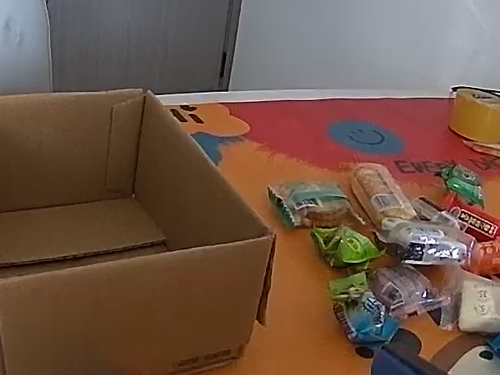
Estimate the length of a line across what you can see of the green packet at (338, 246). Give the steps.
Actual size ≈ 4.6 cm
Opposite edges: (317, 246), (378, 246)
Size in the image = 378 - 317 = 61 px
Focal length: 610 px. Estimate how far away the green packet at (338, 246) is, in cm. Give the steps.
Depth = focal length · actual size / size in the image = 610 · 4.6 / 61 = 46.0 cm
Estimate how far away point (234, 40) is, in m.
2.19
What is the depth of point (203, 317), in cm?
31.9
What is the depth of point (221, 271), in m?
0.30
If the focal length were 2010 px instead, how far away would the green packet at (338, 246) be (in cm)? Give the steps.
Depth = focal length · actual size / size in the image = 2010 · 4.6 / 61 = 151.6 cm
